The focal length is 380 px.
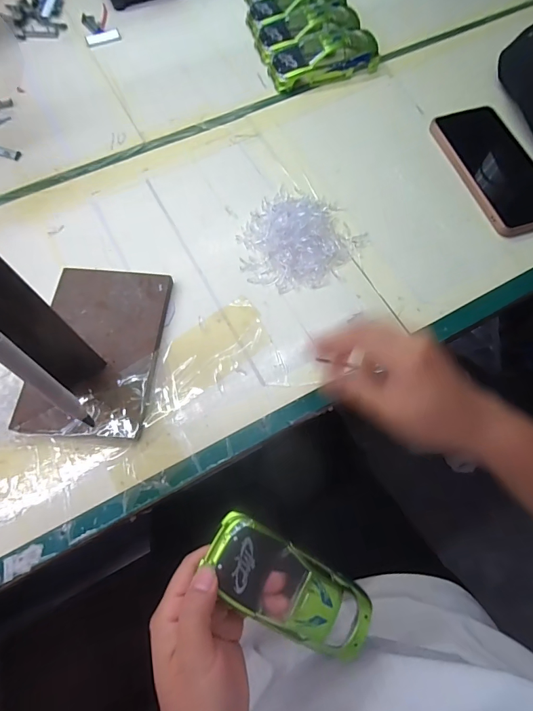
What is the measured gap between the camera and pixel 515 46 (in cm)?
42.8

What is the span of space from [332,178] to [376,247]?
3.73 inches

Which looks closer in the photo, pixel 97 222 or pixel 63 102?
pixel 97 222

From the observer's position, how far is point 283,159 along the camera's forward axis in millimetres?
414

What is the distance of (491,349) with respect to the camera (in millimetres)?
716

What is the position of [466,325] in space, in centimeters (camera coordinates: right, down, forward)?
(17.8, -2.6, 33.9)

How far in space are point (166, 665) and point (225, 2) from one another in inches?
28.09

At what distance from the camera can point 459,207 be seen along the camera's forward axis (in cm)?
38.5

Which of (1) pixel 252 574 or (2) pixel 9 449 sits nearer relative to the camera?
(1) pixel 252 574

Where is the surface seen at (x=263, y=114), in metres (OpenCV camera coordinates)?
(-0.003, -0.274, 0.435)

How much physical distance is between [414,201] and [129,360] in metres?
0.32

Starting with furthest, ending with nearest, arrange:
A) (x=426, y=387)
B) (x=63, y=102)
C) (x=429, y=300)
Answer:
(x=63, y=102) → (x=429, y=300) → (x=426, y=387)

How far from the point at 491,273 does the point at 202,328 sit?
27.3 centimetres

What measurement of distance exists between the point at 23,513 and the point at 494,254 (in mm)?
459

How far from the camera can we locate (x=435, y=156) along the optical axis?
0.41m

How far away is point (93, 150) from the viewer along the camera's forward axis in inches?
16.48

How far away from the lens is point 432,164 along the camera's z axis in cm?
40.5

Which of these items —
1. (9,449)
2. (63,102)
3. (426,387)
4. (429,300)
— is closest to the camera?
(426,387)

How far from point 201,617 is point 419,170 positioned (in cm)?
44.0

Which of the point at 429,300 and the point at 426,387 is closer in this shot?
the point at 426,387

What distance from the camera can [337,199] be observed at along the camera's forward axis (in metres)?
0.39

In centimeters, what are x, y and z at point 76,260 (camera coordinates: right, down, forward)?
(-18.0, -9.0, 36.2)

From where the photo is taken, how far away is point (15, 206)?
387 mm
